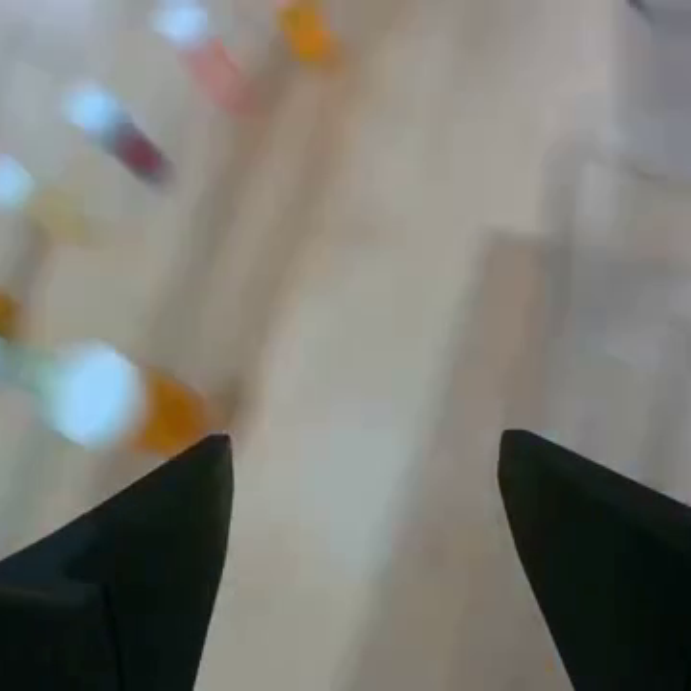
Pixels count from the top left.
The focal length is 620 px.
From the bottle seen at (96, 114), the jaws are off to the right as seen in the photo.
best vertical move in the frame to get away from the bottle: down
